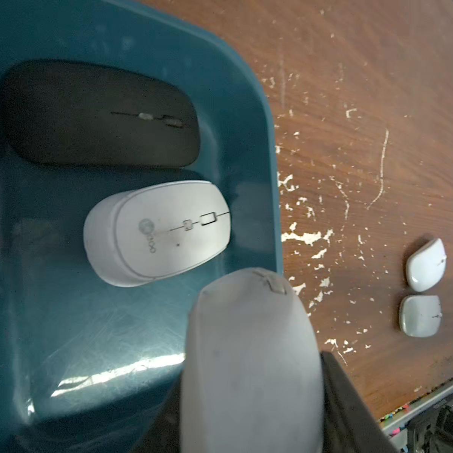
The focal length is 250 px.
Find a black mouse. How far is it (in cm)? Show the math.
Location: (82, 114)
Endpoints: (98, 164), (100, 66)
Size in pixels = √((100 - 98)² + (164 - 66)²) = 98 px
Actual size ≈ 5.3 cm
Distance = focal length · actual size / size in pixels = 250 · 5.3 / 98 = 13.5 cm
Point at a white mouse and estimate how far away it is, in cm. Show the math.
Location: (154, 230)
Endpoints: (86, 251), (229, 211)
Size in pixels = √((229 - 86)² + (251 - 211)²) = 148 px
Actual size ≈ 9.5 cm
Distance = focal length · actual size / size in pixels = 250 · 9.5 / 148 = 16.0 cm
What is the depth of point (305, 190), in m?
0.273
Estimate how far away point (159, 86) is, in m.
0.164
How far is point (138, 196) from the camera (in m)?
0.148
